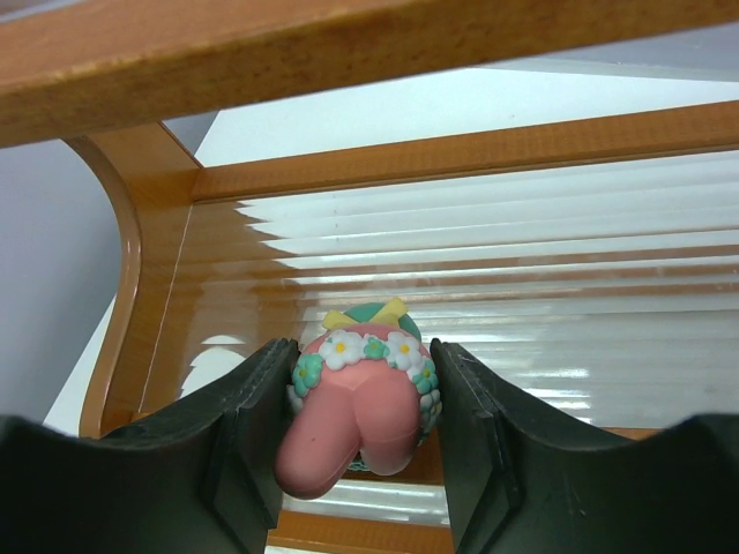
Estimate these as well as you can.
Estimate how far from the lens the flower collar located at (375,349) is. [centimeters]
11.6cm
Estimate how far from the lens the orange-brown wooden stepped shelf located at (380,151) is. [centimeters]
21.1cm
At what distance from the camera does pixel (54,223) appear, in centimeters?
39.8cm
Distance of pixel (478,309) from the lens, in centimeters?
17.4cm
